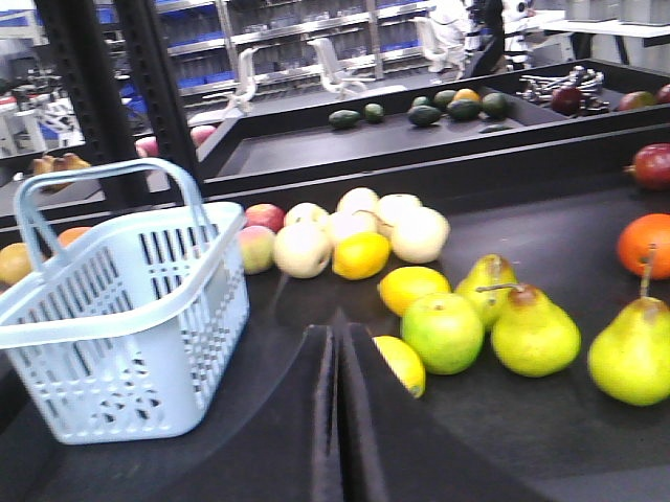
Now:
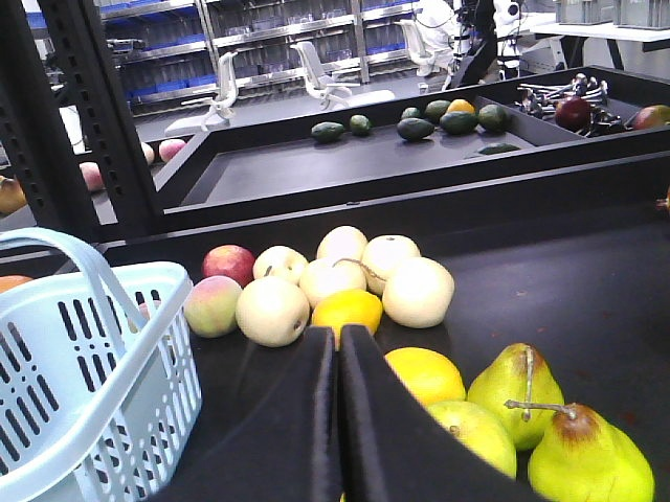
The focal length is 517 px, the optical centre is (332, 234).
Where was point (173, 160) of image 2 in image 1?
[205, 143]
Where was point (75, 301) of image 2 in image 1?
[153, 233]
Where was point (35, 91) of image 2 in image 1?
[101, 75]
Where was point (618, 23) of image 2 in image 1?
[622, 20]
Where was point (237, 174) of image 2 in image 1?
[263, 155]
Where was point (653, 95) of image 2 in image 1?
[640, 84]
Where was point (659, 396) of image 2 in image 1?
[600, 301]
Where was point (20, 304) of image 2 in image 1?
[110, 234]
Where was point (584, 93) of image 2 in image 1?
[580, 83]
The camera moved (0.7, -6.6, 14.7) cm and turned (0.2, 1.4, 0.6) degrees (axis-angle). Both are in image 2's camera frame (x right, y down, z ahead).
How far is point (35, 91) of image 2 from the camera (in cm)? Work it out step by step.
In image 1: (101, 75)
Lens distortion: small
Corrected for the turn = (101, 75) rotated by (-0.2, -1.4, -0.6) degrees = (84, 78)
Parallax in x = 84 - 35 = 49 px
Pixels from centre = 84 - 332 = -248 px
Depth = (focal length * move right - pixels from centre * move ahead) / parallax = (517 * 0.7 - (-248) * 14.7) / 49 = (361.9 - (-3645.6)) / 49 = 4007.5 / 49 = 81.8 cm
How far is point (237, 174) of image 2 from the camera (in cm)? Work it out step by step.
In image 1: (263, 155)
Lens distortion: small
Corrected for the turn = (263, 155) rotated by (-0.2, -1.4, -0.6) degrees = (249, 157)
Parallax in y = 157 - 174 = -17 px
Pixels from centre = 157 - 234 = -77 px
Depth = (focal length * move down - pixels from centre * move ahead) / parallax = (517 * (-6.6) - (-77) * 14.7) / (-17) = (-3412.2 - (-1131.9)) / (-17) = -2280.3 / (-17) = 134.1 cm
